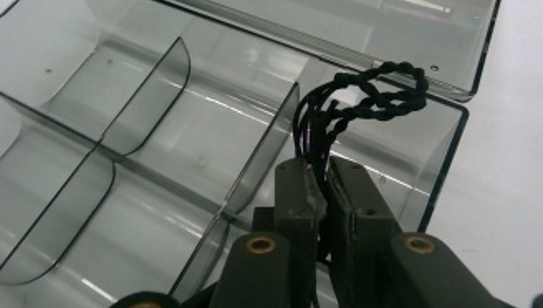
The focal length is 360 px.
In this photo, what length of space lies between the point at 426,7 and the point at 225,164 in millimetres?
133

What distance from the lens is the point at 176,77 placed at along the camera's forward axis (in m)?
0.173

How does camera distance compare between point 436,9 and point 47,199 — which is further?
point 436,9

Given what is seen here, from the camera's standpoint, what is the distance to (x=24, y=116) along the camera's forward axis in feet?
0.584

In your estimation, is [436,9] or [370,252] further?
[436,9]

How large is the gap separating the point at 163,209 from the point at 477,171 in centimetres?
13.5

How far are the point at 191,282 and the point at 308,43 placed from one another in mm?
96

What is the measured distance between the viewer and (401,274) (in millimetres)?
65

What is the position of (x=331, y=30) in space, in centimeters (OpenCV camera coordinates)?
(3.1, -6.3, 18.6)

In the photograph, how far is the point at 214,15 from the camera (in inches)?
5.64

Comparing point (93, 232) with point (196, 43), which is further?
point (196, 43)

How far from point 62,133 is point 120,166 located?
0.112 feet

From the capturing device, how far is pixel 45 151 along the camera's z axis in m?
0.174

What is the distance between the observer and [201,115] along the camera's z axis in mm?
172

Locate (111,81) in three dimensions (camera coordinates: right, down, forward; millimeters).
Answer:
(-82, -37, 189)

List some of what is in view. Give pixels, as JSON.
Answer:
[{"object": "clear organizer box", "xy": [43, 85]}]

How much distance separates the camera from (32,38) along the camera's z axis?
173 millimetres

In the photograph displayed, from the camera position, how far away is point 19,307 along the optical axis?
0.144 metres
